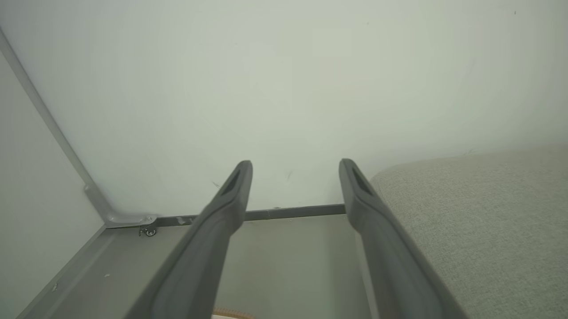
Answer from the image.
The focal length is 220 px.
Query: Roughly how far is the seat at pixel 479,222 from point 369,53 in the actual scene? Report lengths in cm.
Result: About 44.0 cm
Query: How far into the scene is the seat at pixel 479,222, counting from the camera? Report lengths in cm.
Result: About 27.0 cm
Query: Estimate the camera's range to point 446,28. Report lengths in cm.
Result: About 48.2 cm
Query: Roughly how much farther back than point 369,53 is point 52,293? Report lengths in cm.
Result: About 11.6 cm
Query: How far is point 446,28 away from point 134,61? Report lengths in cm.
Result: About 78.5 cm
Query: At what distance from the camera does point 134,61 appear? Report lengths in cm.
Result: About 58.7 cm
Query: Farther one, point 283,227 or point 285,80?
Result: Point 283,227
